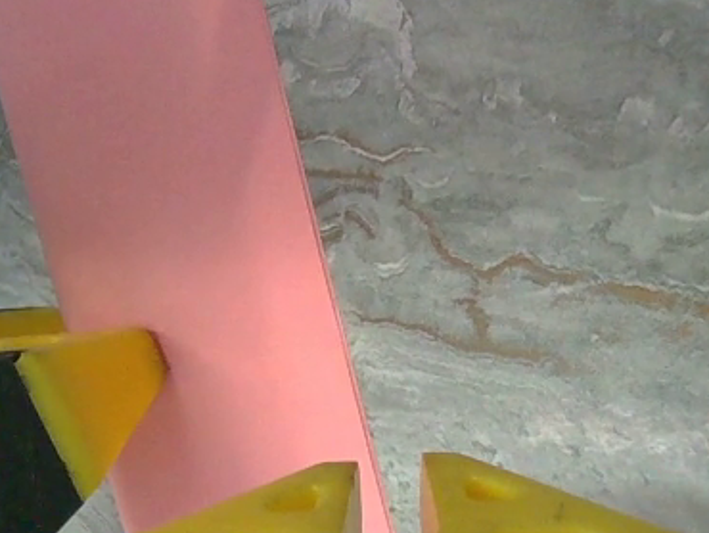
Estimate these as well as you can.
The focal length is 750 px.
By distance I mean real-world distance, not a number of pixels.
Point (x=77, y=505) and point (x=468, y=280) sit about 10.0 cm from each other.
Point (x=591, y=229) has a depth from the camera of 11.6 cm.
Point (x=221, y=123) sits 16.7 cm from the camera.
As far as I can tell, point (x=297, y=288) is 16.6 cm from the camera.
